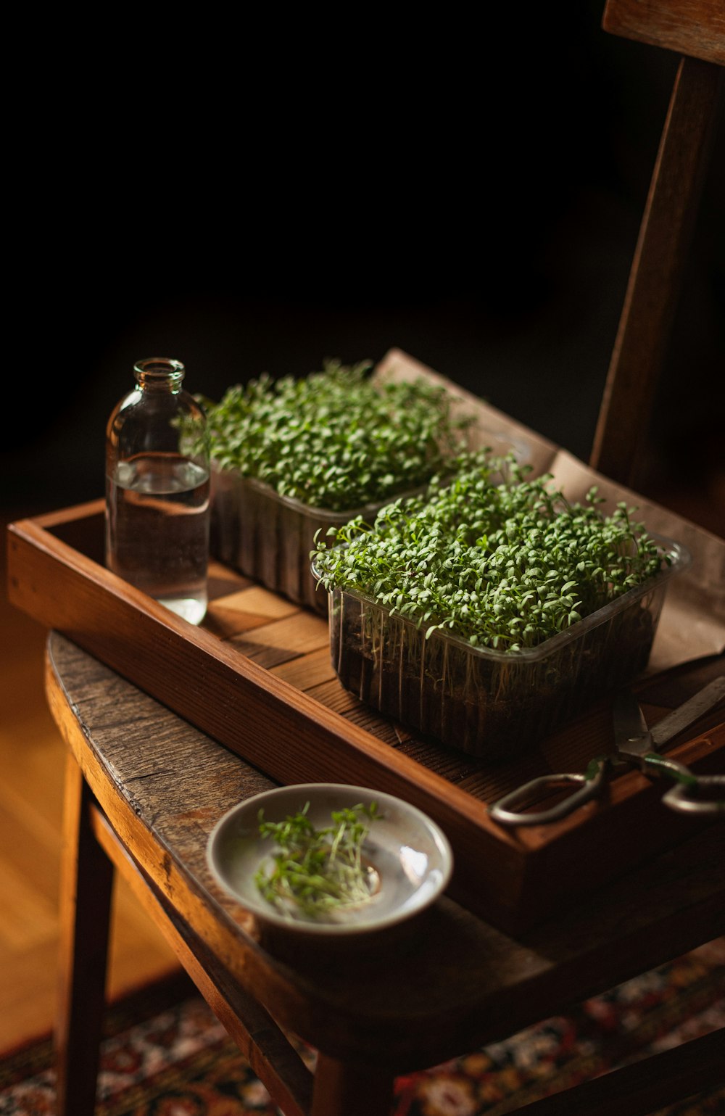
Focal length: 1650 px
distance from camera to the plastic container at 490,676? (in millimeters)
Answer:
Somewhere near 734 mm.
Before I pick it up, is the glass bottle wider than 110 mm? (Y/N)
Answer:
N
what length is the plastic container at 490,676
(in millimeters)
Answer:
Roughly 143 mm at its longest.
how long is the white ceramic bowl actually, not in the image
(in millimeters)
Answer:
98 mm.
What's the real length of the glass bottle, longest dimension? (in millimeters)
Answer:
I'd guess 130 mm.
